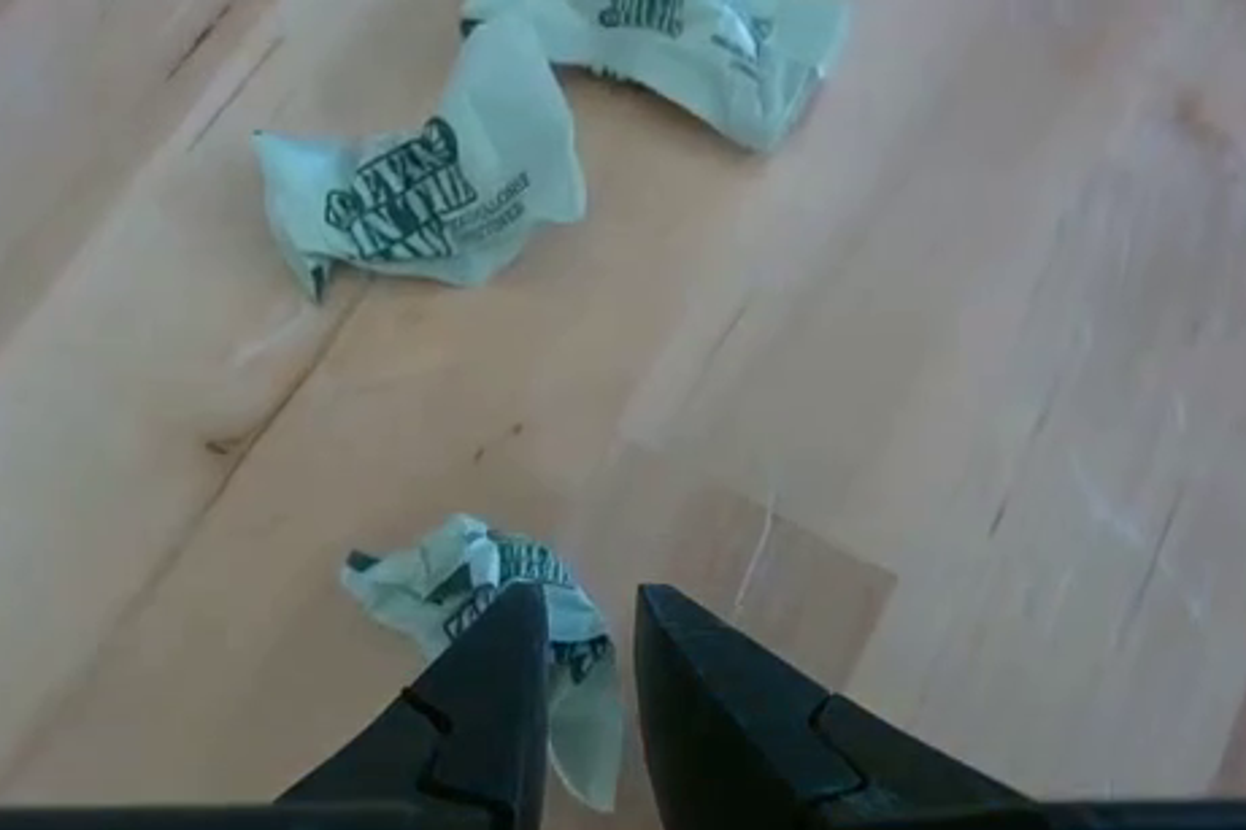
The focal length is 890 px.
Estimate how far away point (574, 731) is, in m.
0.110
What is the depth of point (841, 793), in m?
0.061
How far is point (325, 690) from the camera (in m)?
0.118
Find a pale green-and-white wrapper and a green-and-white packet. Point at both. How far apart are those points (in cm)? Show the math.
Pale green-and-white wrapper: at (417, 204), depth ~ 13.0 cm
Green-and-white packet: at (425, 590), depth ~ 11.6 cm
Difference across the image ~ 5.5 cm
Depth difference = 13.0 - 11.6 = 1.4 cm
Straight-line distance = sqrt(difference across the image**2 + depth difference**2) = sqrt(5.5**2 + 1.4**2) = 5.7 cm
